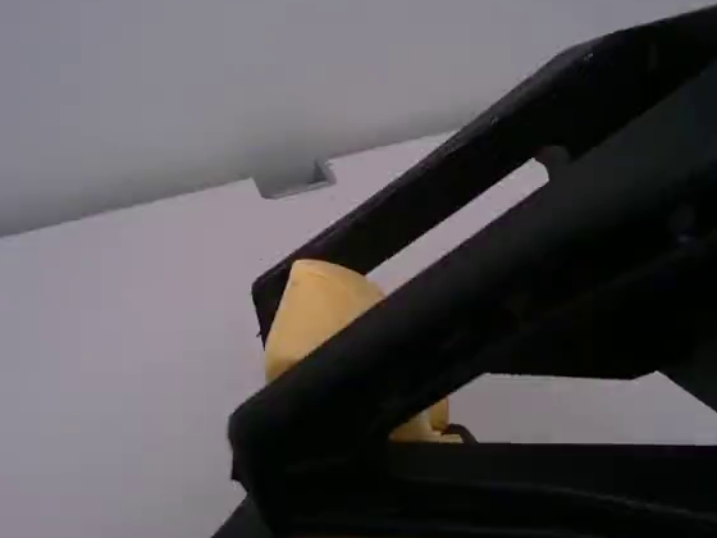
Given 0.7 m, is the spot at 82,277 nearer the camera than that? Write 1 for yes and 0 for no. 1
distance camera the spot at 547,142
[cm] 8.9 cm.
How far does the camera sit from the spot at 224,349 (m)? 0.331 m.
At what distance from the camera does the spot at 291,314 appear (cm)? 6.6 cm.
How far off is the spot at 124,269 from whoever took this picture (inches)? 14.4 in.
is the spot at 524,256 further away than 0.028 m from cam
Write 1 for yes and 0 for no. 1
